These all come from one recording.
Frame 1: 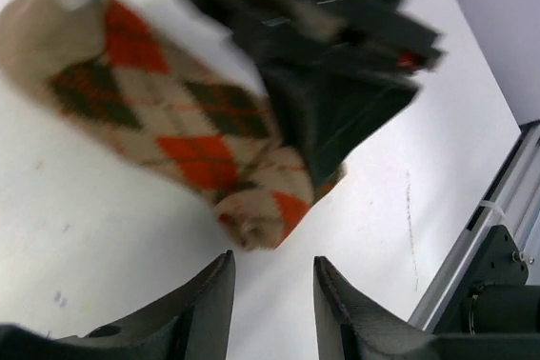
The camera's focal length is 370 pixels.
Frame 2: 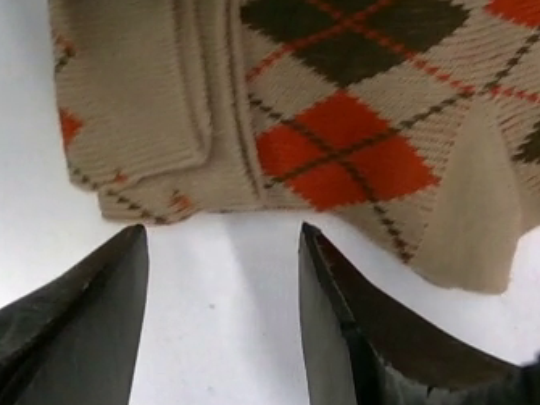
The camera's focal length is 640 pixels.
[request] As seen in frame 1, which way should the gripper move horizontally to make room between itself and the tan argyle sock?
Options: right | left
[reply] right
